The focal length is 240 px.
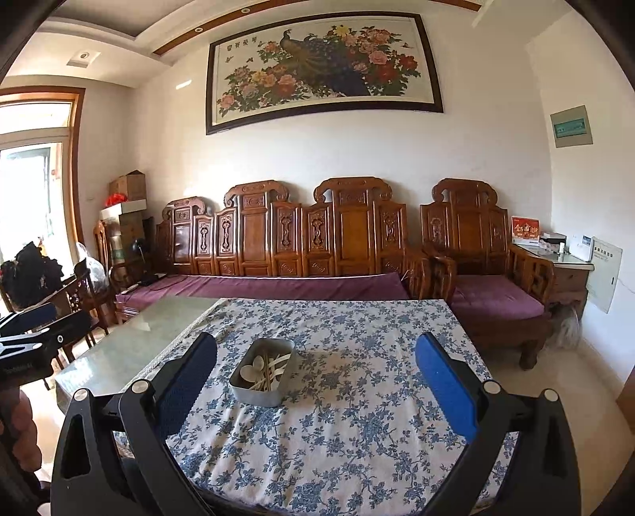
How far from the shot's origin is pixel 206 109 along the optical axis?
1.58m

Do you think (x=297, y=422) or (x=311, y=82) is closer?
(x=297, y=422)

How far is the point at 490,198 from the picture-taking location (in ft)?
4.46

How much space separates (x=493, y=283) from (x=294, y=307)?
1208mm

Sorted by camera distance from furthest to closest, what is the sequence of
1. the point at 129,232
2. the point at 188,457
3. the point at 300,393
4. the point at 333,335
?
the point at 129,232 → the point at 333,335 → the point at 300,393 → the point at 188,457

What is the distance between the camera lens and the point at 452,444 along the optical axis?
32.6 cm

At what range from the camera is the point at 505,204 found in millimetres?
1363

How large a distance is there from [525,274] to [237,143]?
2.23 metres

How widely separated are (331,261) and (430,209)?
0.77m

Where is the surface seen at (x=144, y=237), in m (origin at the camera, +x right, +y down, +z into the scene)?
(-1.624, -0.285, 1.895)

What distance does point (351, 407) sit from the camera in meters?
0.47

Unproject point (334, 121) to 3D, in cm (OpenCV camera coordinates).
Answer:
(13.1, -102.4, 148.6)

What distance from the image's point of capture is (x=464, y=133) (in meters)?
1.31

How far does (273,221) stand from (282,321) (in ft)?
3.27

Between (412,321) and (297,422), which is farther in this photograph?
(412,321)

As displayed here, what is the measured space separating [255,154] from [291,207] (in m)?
0.51

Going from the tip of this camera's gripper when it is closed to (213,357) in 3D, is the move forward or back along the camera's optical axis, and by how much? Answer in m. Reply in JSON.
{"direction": "back", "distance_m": 0.022}

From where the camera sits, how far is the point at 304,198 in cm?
168.6

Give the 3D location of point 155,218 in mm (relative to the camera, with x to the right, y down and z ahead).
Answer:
(-1557, -481, 1975)

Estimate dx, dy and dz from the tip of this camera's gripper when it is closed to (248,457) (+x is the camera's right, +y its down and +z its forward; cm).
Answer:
(-13.0, 32.5, 22.0)

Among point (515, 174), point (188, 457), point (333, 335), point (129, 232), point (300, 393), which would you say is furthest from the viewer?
point (129, 232)

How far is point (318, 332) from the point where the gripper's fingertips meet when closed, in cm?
68.7

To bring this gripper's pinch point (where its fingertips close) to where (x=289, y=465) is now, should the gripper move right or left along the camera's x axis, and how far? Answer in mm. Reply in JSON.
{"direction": "left", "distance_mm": 49}

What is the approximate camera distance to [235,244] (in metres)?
1.77

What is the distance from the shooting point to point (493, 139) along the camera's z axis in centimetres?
126.2

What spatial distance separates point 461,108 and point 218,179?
6.408 ft

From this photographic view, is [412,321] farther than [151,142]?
No
